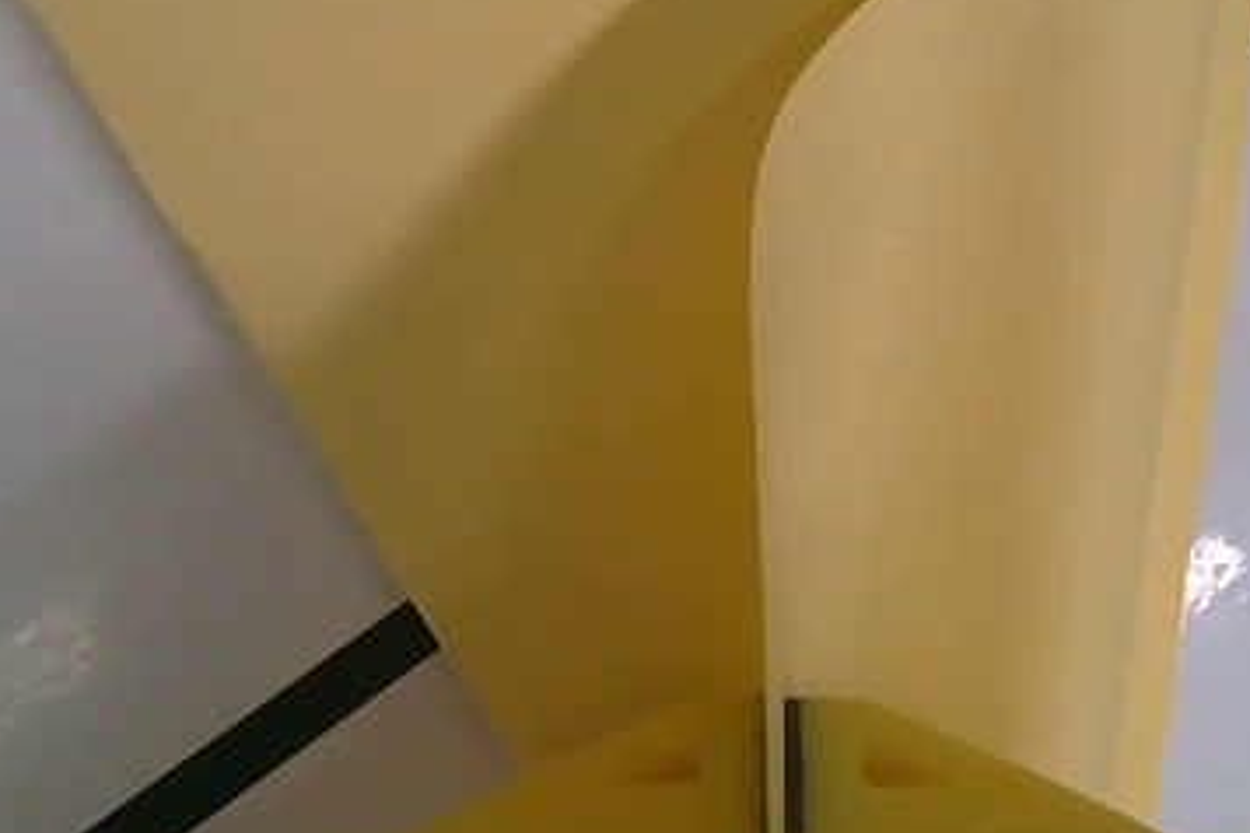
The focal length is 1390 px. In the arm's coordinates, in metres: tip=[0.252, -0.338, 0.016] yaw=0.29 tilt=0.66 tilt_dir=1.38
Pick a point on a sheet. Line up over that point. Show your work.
Sheet: at (667, 82)
Where the gripper would land: (747, 743)
Offset right in the picture ~ -0.008 m
Offset up in the picture ~ 0.048 m
Picture right, in the arm's axes = (cos(yaw), sin(yaw)) = (cos(0.29), sin(0.29)) = (0.958, 0.286)
Picture up, in the arm's axes = (-sin(yaw), cos(yaw)) = (-0.286, 0.958)
Move = offset right * picture right + offset up * picture up = -0.008 * (0.958, 0.286) + 0.048 * (-0.286, 0.958) = (-0.021, 0.044) m
Target = tip + move = (0.252, -0.338) + (-0.021, 0.044) = (0.231, -0.294) m
Distance to move = sqrt((-0.021)**2 + 0.044**2) = 0.049 m
Already lined up (within 0.02 m)? 0.049 >= 0.02, so no
